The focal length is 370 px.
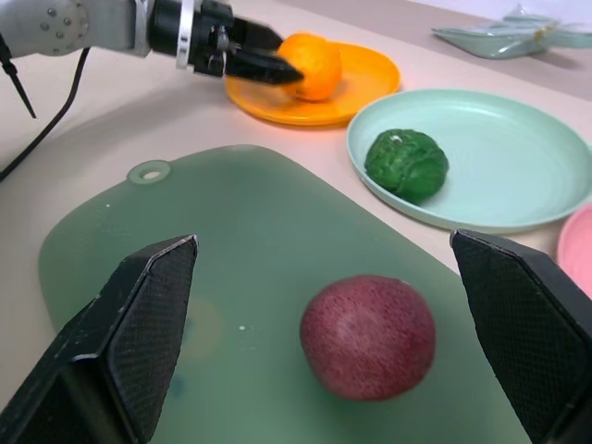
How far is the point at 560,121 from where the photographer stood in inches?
12.15

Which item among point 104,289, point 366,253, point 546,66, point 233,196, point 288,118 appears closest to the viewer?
point 104,289

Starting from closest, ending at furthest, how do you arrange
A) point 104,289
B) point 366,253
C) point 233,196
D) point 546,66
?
point 104,289 → point 366,253 → point 233,196 → point 546,66

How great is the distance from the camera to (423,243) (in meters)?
0.253

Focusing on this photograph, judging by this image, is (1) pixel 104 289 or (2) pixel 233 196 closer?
(1) pixel 104 289

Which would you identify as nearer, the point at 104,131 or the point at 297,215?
the point at 297,215

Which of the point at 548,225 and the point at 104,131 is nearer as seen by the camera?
the point at 548,225

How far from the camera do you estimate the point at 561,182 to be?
0.905 feet

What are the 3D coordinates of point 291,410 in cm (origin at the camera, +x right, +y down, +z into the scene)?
(0.0, 9.3, 17.7)

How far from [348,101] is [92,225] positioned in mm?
275

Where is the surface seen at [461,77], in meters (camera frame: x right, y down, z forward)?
(0.204, -0.173, 0.436)

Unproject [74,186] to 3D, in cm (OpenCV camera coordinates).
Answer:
(-18.8, -3.0, 31.4)

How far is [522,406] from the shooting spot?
7.1 cm

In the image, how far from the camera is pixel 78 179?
12.59 inches

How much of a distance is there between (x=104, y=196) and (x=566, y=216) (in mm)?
351

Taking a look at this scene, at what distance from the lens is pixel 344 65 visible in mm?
450

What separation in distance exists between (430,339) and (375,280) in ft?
0.111

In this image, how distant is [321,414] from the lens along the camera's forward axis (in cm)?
17.5

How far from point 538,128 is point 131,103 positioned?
0.418 m

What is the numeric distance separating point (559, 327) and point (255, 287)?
0.182 meters

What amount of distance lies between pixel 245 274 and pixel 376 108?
0.218 m

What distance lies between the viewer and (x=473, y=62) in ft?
1.542

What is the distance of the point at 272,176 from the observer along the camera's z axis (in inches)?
12.17
